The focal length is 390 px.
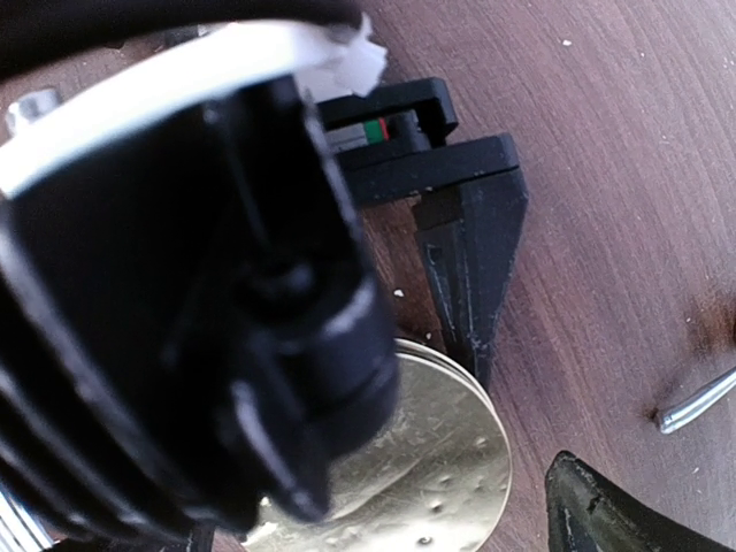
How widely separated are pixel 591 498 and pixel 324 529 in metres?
0.072

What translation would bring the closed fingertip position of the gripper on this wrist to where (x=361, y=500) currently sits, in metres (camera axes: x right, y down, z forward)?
(-0.005, 0.008, 0.003)

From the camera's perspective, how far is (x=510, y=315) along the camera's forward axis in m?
0.159

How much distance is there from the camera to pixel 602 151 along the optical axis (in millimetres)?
160

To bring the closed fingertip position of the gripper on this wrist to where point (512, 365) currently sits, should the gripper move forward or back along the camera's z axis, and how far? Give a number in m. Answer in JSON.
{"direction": "forward", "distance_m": 0.068}

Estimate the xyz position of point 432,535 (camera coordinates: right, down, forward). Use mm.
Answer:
(17, 75, 94)

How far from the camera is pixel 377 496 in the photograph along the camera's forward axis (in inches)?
3.73

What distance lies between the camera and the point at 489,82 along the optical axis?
6.16 inches

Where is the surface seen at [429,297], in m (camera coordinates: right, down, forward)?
(0.023, 0.010, 0.157)

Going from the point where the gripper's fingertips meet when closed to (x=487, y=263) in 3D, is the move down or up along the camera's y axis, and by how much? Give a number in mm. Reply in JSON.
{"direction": "up", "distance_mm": 57}

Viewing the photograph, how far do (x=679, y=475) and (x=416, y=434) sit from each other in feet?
0.696

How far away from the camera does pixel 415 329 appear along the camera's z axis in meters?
0.158

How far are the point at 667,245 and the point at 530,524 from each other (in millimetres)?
162

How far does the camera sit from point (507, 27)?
6.14 inches

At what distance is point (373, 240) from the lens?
6.15 inches

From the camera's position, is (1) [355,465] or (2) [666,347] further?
(2) [666,347]

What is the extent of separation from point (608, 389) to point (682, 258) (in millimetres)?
82

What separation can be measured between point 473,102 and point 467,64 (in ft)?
0.064

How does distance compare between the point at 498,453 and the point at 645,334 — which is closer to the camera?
the point at 498,453

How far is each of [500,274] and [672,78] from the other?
0.192 metres

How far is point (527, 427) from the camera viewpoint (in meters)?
0.162

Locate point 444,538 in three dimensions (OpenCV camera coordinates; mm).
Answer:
(21, 77, 94)

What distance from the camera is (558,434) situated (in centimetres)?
16.2

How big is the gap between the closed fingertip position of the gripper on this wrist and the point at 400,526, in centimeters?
1.8

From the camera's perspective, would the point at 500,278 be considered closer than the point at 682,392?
Yes
